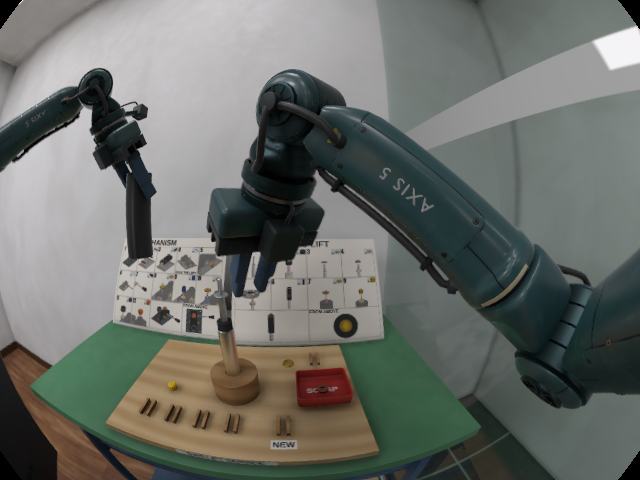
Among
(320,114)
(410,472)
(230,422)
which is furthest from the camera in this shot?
(410,472)

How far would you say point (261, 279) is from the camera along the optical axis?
27.6cm

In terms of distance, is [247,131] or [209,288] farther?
[247,131]

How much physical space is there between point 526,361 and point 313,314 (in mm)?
538

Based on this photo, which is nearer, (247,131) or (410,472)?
(410,472)

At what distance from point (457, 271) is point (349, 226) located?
26.19 inches

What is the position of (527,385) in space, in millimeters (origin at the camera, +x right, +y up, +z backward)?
(168, -118, -105)

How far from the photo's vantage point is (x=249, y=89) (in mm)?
675

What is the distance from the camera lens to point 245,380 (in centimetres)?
33.5

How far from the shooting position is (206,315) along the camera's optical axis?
1.886 feet

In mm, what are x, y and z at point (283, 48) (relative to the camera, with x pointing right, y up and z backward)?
(-139, 731, -661)

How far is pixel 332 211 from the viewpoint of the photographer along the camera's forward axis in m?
0.775

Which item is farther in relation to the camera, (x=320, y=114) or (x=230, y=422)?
(x=230, y=422)

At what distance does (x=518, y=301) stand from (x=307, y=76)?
0.663 feet

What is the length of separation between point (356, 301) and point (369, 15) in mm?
1186

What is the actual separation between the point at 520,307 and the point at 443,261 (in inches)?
2.37

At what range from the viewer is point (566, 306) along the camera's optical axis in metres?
0.091

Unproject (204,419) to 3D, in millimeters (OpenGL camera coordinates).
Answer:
(-189, -294, -264)

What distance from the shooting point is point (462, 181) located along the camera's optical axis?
4.81 inches

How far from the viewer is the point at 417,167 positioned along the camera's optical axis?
0.124 metres

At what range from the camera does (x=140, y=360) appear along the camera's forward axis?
39.4cm

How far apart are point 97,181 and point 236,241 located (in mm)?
1001

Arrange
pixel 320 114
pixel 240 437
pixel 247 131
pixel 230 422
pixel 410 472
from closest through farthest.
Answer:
pixel 320 114 → pixel 240 437 → pixel 230 422 → pixel 410 472 → pixel 247 131
